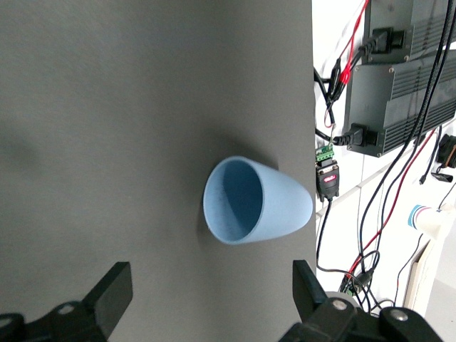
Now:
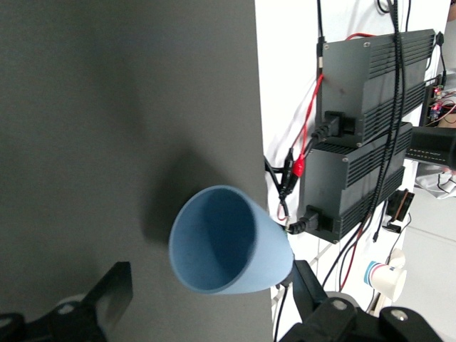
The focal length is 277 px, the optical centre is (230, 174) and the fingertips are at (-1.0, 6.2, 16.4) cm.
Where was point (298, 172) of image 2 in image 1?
[345, 80]
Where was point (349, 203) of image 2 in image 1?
[394, 118]
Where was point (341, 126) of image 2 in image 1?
[389, 42]
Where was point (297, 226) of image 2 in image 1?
[342, 138]
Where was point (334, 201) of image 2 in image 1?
[379, 115]
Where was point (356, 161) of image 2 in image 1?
[403, 74]
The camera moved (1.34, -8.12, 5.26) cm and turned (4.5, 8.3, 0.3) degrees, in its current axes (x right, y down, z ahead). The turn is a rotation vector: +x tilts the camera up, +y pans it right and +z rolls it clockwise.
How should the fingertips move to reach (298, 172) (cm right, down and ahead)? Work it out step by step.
Same point in image 1: (345, 80)
Lens distortion: small
With the camera's turn undone = (345, 80) rotated by (-4.5, -8.3, -0.3) degrees = (298, 107)
Disparity in y = 107 − 172 = -65 px
Pixels from centre = 107 − 174 = -67 px
Depth = (focal length × move down − pixels from centre × move ahead) ÷ disparity = (277 × (-8.12) − (-67) × 5.26) ÷ (-65) = (-2249.24 − (-352.42)) ÷ (-65) = -1896.82 ÷ (-65) = 29.2 cm
Right of the camera = (x − centre x) × depth ÷ focal length = (298 − 230) × 29.2 ÷ 277 = 7.2 cm
Down from the camera = (y − centre y) × depth ÷ focal length = (172 − 174) × 29.2 ÷ 277 = -0.2 cm
Offset = (right, down, depth) − fingertips = (7.2, -0.2, 29.2) − (-1.0, 6.2, 16.4) = (8.2, -6.4, 12.8) cm
Between the fingers? no
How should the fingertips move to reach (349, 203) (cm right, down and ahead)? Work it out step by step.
Same point in image 1: (394, 118)
Lens distortion: small
With the camera's turn undone = (394, 118) rotated by (-4.5, -8.3, -0.3) degrees = (342, 143)
Disparity in y = 143 − 203 = -60 px
Pixels from centre = 143 − 174 = -31 px
Depth = (focal length × move down − pixels from centre × move ahead) ÷ disparity = (277 × (-8.12) − (-31) × 5.26) ÷ (-60) = (-2249.24 − (-163.06)) ÷ (-60) = -2086.18 ÷ (-60) = 34.8 cm
Right of the camera ≈ 15.1 cm
Down from the camera ≈ 3.7 cm
Offset = (right, down, depth) − fingertips = (15.1, 3.7, 34.8) − (-1.0, 6.2, 16.4) = (16.1, -2.5, 18.4) cm
Between the fingers? no
